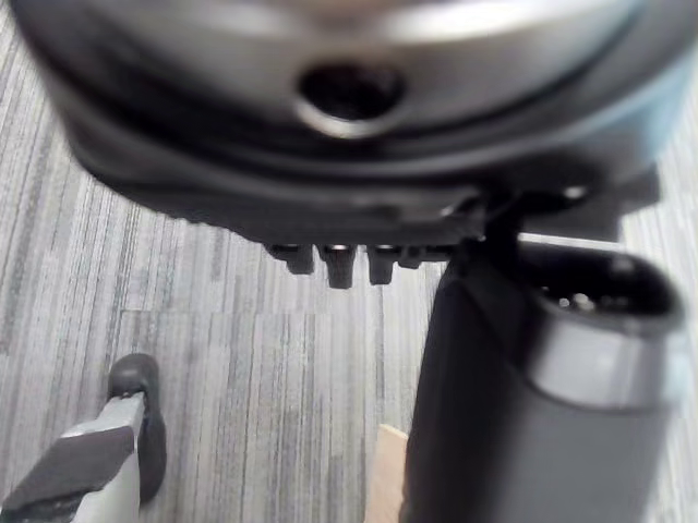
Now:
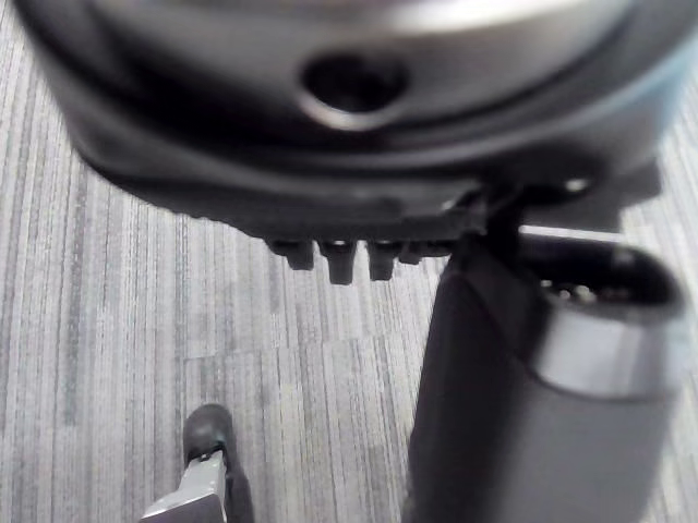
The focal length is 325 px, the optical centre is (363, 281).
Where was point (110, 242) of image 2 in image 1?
[66, 193]
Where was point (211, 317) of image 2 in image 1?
[152, 275]
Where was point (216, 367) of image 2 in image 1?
[150, 321]
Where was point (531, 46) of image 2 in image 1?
moved
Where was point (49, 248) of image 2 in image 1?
[8, 190]
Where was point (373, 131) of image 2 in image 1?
moved
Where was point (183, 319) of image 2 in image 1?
[126, 273]
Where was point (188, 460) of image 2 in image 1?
[110, 397]
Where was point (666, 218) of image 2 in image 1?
hidden
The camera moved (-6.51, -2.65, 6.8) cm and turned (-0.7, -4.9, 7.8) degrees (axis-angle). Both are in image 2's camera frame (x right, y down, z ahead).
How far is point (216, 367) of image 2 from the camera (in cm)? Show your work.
Match in image 1: (150, 321)
Lens distortion: small
Without the rotation = (150, 321) rotated by (0.7, 4.9, -7.8) degrees = (195, 340)
Shift in y = 340 - 367 = -27 px
Pixels from centre = 340 - 281 = 59 px
Depth = (focal length * move down - pixels from centre * move ahead) / shift = (325 * (-2.65) - 59 * 6.8) / (-27) = (-861.25 - 401.2) / (-27) = -1262.45 / (-27) = 46.8 cm
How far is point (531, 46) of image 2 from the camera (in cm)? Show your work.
Match in image 1: it moved, so can't triangulate
Estimated depth: about 3.9 cm
